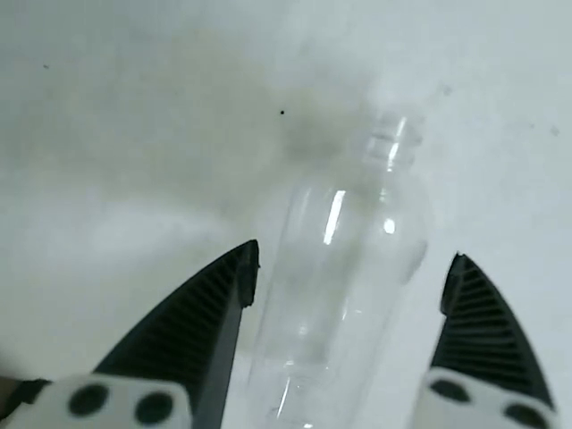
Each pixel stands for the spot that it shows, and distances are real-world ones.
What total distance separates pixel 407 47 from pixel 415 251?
0.079 metres

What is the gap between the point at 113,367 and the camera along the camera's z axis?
8.4 centimetres

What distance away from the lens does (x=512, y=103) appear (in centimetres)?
15.2

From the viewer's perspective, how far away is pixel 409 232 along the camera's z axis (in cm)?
16.5

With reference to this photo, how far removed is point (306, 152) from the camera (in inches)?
6.00

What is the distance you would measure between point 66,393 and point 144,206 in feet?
0.297

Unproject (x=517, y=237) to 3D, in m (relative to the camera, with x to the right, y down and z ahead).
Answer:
(0.093, 0.009, 0.170)

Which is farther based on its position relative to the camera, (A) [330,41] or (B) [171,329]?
(A) [330,41]

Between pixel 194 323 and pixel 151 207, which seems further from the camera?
pixel 151 207

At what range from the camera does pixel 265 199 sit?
157 mm

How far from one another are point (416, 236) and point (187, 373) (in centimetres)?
11.1

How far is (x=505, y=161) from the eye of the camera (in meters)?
0.159

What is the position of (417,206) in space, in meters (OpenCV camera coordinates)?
(0.049, -0.003, 0.162)

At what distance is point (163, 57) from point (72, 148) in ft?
0.153

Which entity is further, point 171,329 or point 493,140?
point 493,140

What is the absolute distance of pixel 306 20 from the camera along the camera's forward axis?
0.138 metres

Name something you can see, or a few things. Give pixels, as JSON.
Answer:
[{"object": "clear bottle", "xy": [345, 276]}]

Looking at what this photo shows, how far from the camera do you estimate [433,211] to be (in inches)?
6.42
